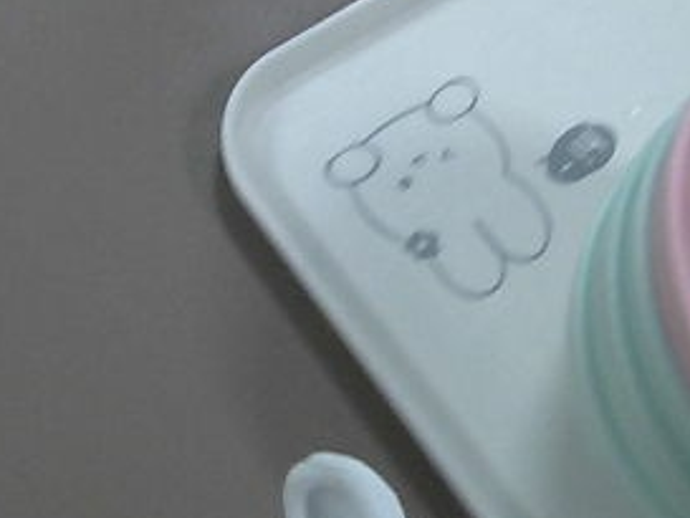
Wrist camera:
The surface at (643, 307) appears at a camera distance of 27.0cm.
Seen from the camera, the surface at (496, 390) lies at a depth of 34.3cm.
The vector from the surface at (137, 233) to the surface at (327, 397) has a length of 7.4cm.
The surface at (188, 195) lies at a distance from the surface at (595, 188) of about 12.9cm.
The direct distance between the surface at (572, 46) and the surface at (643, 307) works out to 15.1cm.
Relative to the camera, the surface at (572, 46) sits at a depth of 39.6cm.
